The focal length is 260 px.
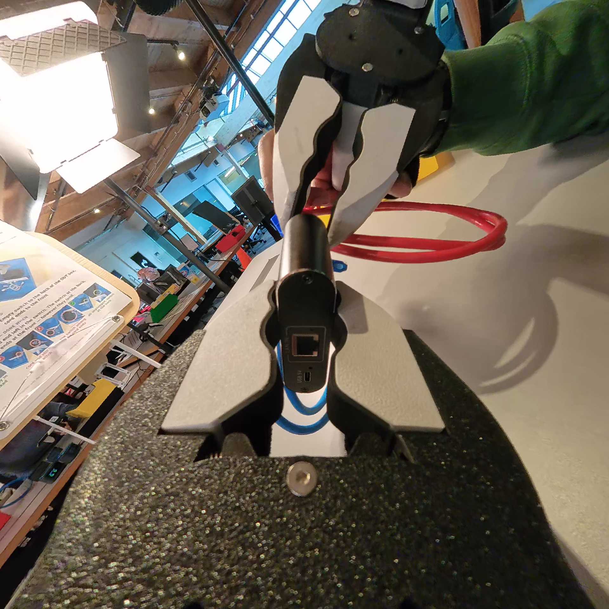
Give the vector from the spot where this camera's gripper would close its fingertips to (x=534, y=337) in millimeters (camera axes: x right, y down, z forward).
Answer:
(144, 30, 16)

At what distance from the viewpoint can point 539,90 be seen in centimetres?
20.5

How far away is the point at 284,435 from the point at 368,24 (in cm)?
30.3

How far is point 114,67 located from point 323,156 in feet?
2.128

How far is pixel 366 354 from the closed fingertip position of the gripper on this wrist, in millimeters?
69

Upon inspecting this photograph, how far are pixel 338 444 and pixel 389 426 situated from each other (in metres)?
0.152

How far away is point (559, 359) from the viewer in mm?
144

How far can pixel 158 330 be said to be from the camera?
1.896 m

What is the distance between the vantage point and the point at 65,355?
0.408 metres

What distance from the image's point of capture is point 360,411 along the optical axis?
66mm

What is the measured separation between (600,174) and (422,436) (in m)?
0.299

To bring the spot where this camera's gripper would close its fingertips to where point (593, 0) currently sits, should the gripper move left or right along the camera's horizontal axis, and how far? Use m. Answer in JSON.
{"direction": "right", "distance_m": 0.215}

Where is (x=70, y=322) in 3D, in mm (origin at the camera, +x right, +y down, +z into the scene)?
(-392, 29, 428)

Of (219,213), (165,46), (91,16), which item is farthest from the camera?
(165,46)

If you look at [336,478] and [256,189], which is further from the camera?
[256,189]

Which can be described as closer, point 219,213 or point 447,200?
point 447,200

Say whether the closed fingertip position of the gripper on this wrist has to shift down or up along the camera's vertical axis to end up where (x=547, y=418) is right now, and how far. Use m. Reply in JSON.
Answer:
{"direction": "down", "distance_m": 0.068}

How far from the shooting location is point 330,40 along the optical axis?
148mm

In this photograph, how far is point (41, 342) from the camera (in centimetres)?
39.8

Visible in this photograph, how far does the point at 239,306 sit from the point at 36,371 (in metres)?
0.475

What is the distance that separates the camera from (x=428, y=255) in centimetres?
13.3

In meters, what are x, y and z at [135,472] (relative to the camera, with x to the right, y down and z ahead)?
(-0.036, 0.035, 0.054)

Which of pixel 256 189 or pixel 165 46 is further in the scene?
pixel 165 46

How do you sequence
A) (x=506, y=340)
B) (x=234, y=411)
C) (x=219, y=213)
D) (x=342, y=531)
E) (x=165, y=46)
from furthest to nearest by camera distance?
(x=165, y=46) → (x=219, y=213) → (x=506, y=340) → (x=234, y=411) → (x=342, y=531)

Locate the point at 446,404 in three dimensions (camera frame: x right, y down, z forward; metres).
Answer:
(0.038, 0.027, 0.068)

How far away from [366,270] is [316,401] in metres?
0.189

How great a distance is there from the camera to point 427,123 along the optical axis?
14.0 centimetres
